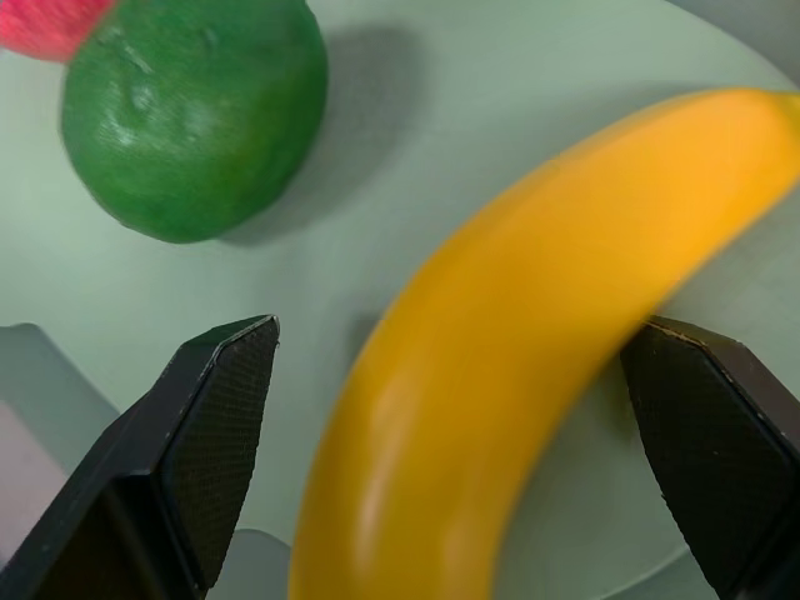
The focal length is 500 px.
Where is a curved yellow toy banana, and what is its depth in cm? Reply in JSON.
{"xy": [463, 386], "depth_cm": 7.6}
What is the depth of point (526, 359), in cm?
7.8
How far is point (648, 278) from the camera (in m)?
0.082
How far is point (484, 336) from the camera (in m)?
0.078
